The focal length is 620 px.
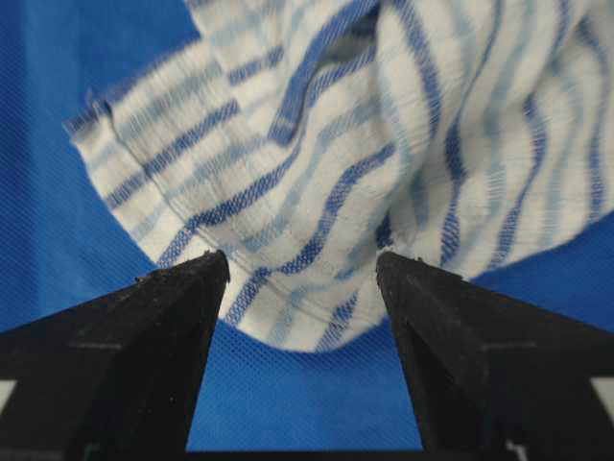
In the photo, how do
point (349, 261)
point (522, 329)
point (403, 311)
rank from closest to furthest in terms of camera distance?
point (522, 329) → point (403, 311) → point (349, 261)

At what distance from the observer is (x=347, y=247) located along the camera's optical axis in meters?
0.186

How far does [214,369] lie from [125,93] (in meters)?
0.094

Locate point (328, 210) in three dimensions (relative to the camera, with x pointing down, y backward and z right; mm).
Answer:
(-8, -180, 7)

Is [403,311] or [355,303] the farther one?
[355,303]

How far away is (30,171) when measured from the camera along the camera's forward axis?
0.209 meters

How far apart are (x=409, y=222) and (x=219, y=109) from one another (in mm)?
70

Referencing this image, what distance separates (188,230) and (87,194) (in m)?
0.040

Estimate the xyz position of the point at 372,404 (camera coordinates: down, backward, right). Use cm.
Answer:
(5.3, -20.1, 2.2)

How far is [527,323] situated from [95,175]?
151 millimetres

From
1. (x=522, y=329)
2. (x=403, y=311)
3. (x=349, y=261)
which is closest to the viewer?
(x=522, y=329)

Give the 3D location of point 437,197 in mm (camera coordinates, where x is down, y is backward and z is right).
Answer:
(-13, -191, 41)

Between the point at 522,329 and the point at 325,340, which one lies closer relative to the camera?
the point at 522,329

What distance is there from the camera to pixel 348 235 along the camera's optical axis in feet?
0.601

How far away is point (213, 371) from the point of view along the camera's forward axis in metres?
0.203

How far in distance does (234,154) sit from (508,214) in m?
0.088

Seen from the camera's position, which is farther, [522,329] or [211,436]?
[211,436]

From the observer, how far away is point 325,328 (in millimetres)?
197

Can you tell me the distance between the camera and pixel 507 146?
191 mm

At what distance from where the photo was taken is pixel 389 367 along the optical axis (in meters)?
0.201

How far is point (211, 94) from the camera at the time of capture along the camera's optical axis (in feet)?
0.657

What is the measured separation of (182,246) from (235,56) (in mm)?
62

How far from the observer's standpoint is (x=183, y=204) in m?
0.197
